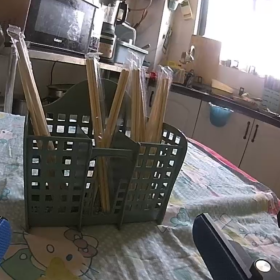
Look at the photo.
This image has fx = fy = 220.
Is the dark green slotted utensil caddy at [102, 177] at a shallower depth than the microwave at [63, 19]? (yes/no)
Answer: Yes
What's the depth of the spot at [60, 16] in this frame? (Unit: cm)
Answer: 78.0 centimeters
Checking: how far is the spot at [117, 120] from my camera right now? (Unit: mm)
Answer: 267 millimeters
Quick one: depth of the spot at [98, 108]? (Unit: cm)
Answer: 24.8 centimeters
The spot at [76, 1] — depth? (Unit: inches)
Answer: 32.4 inches
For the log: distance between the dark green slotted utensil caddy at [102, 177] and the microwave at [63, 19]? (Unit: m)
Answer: 0.836 meters
